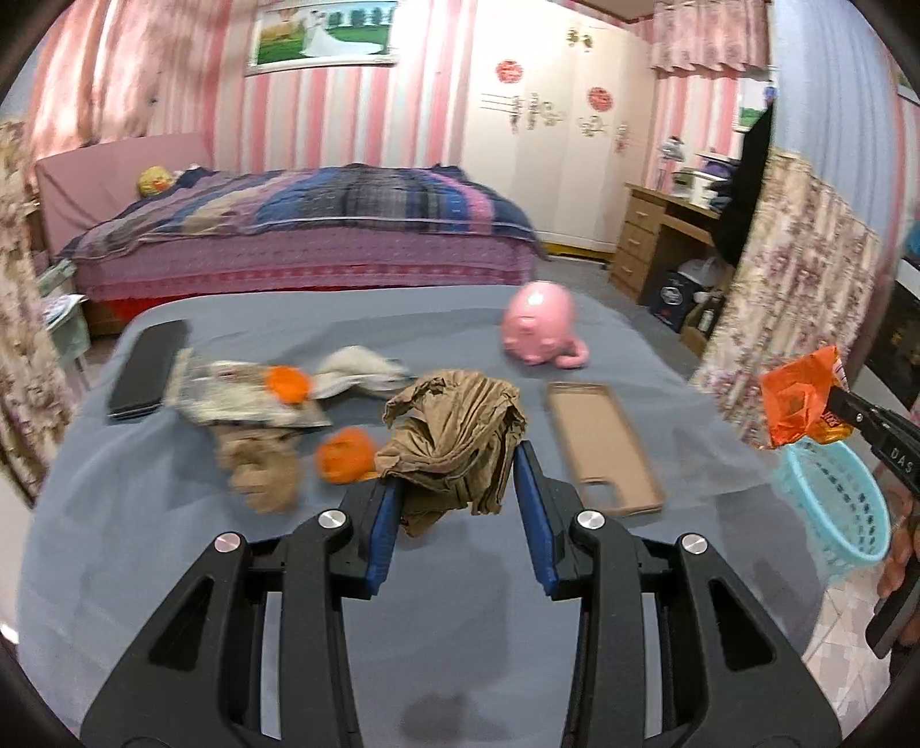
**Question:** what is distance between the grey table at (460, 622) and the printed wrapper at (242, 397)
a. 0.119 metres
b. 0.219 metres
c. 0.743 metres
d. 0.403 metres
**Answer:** b.

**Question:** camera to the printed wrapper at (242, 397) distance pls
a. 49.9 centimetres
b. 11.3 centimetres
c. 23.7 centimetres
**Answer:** c.

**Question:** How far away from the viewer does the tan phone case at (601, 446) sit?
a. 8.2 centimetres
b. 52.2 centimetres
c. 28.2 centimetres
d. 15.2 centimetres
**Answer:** c.

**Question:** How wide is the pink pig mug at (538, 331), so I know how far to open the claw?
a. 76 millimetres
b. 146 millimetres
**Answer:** a.

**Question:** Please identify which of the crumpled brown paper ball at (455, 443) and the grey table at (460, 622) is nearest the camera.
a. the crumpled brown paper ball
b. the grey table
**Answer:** a.

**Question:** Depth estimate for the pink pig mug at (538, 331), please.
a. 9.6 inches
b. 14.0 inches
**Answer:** b.

